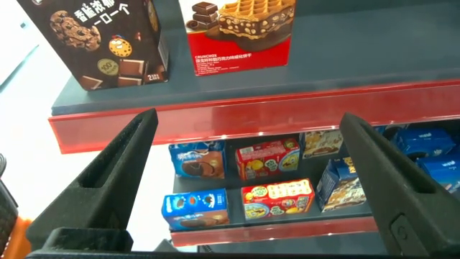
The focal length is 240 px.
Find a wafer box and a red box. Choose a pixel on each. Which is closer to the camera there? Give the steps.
Wafer box: pixel (238, 29), depth: about 24.3 cm
Red box: pixel (283, 198), depth: about 50.9 cm
Depths: 24.3 < 50.9
Answer: wafer box
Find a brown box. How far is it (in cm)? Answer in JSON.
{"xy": [103, 34], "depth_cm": 24.4}
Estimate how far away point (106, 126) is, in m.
0.258
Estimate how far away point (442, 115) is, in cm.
24.6
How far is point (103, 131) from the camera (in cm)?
26.1
